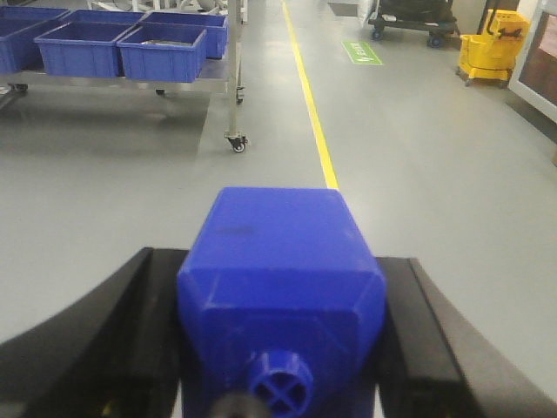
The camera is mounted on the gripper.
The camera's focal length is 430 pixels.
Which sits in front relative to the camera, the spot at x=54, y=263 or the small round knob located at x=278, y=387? The small round knob located at x=278, y=387.
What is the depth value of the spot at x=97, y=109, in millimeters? 2607 mm.
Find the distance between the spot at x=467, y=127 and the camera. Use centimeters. 264.5 cm.
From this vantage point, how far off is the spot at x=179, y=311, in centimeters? 8.9 cm.
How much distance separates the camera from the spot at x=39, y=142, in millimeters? 2237 mm.
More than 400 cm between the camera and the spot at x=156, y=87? Nope.
